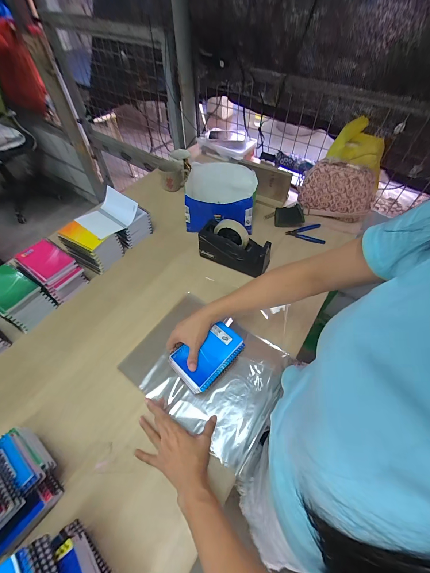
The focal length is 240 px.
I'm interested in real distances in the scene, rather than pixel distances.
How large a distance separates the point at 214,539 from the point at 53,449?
1.117 feet

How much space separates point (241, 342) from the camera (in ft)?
1.685

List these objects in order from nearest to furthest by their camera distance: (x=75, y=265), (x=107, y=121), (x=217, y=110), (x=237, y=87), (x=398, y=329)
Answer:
1. (x=398, y=329)
2. (x=75, y=265)
3. (x=237, y=87)
4. (x=217, y=110)
5. (x=107, y=121)

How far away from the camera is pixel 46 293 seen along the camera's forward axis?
60.8cm

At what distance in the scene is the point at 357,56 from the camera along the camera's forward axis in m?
0.785

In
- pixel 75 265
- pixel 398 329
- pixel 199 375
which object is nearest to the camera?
pixel 398 329

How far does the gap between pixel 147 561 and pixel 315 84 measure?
4.528 feet

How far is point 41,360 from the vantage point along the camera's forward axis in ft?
1.841

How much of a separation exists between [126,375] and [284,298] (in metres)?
0.382

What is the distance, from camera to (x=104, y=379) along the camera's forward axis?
1.769 ft

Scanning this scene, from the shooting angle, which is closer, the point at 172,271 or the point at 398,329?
the point at 398,329

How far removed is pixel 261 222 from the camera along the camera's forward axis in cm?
86.4

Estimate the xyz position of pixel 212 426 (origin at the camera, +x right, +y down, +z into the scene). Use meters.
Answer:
(-0.005, 0.269, 0.465)

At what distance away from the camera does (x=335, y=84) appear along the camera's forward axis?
87.8 cm

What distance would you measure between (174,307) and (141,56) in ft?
4.007

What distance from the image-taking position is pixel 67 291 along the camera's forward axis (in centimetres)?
65.4

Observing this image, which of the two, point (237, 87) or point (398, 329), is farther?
point (237, 87)

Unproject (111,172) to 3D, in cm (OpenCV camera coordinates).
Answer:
(-91.9, -101.3, 214.9)

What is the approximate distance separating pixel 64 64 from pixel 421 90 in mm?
1910

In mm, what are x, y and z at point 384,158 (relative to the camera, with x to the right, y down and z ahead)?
(662, -500, 949)

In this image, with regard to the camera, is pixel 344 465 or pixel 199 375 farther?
pixel 199 375

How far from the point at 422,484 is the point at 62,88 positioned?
2.359m

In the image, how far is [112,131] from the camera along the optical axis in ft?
5.882
